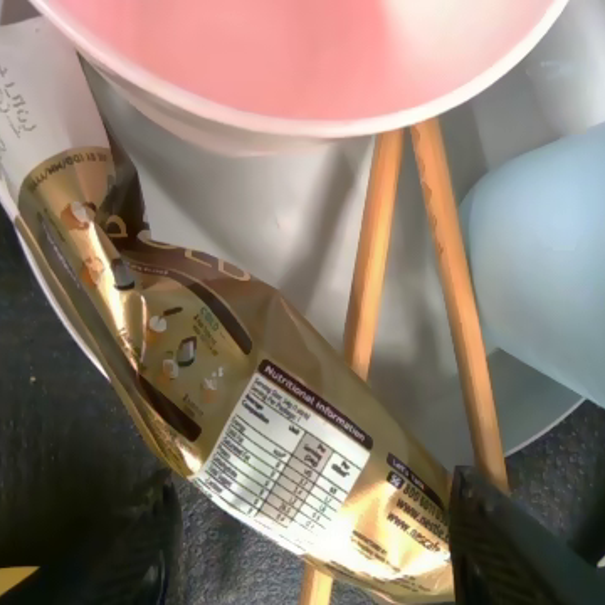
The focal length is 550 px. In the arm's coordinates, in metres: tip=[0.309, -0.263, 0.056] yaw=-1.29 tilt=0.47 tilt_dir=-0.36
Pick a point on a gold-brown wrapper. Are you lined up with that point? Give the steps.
Gold-brown wrapper: pixel (259, 417)
Spot straight below the gripper: (298, 474)
Error right in the image ≈ -0.007 m
Error up in the image ≈ 0.011 m
Image right, in the arm's axes = (cos(yaw), sin(yaw)) = (cos(-1.29), sin(-1.29)) = (0.277, -0.961)
Image up, in the arm's axes = (-sin(yaw), cos(yaw)) = (0.961, 0.277)
Move = error right · image right + error up · image up = -0.007 · (0.277, -0.961) + 0.011 · (0.961, 0.277) = (0.009, 0.010) m
Goal = tip + move = (0.309, -0.263) + (0.009, 0.010) = (0.318, -0.253) m
Length of the move = √(0.009² + 0.010²) = 0.013 m
Lined up (within 0.02 m)? 0.013 < 0.02, so yes
